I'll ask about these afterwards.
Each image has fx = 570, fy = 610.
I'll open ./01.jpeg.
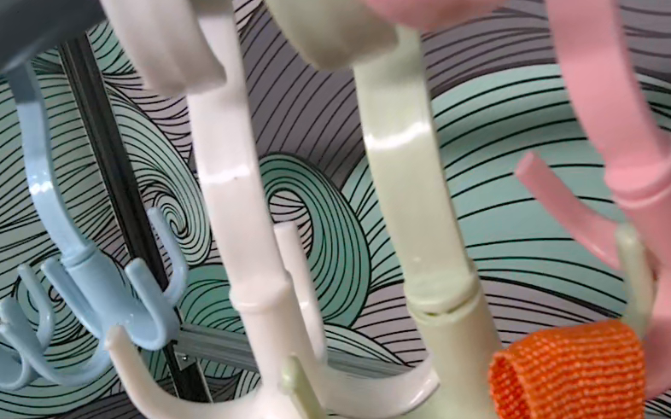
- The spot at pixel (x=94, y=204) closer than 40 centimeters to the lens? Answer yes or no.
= no
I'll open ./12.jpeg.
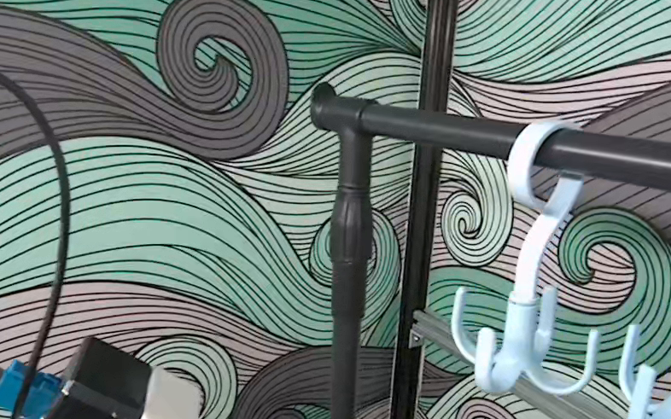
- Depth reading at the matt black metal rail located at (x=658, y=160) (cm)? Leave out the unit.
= 22.6
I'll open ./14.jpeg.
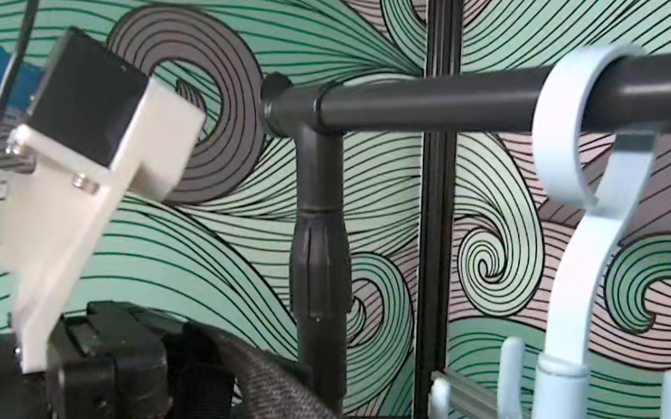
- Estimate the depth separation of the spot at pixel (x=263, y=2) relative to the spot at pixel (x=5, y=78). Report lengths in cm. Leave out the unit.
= 43.3
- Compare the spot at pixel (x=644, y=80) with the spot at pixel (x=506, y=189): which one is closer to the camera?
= spot at pixel (x=644, y=80)
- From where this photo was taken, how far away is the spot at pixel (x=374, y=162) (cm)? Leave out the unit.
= 69.7
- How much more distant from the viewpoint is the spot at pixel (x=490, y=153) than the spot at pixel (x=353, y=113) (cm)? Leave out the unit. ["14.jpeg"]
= 42.0
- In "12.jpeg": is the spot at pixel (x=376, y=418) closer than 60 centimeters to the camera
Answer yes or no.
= no
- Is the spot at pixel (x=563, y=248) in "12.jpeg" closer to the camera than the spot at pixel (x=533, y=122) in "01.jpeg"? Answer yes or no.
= no
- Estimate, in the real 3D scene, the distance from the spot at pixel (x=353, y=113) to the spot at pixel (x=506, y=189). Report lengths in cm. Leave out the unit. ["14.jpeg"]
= 43.8
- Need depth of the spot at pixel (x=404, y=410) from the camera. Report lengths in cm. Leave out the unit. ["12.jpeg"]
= 91.4
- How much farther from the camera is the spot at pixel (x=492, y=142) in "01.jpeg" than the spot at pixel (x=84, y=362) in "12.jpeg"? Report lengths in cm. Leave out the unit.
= 25.0
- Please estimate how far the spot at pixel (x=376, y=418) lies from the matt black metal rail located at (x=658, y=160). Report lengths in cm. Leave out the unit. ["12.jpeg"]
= 78.6
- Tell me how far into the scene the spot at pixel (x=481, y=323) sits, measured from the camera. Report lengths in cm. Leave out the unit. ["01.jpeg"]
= 12.2
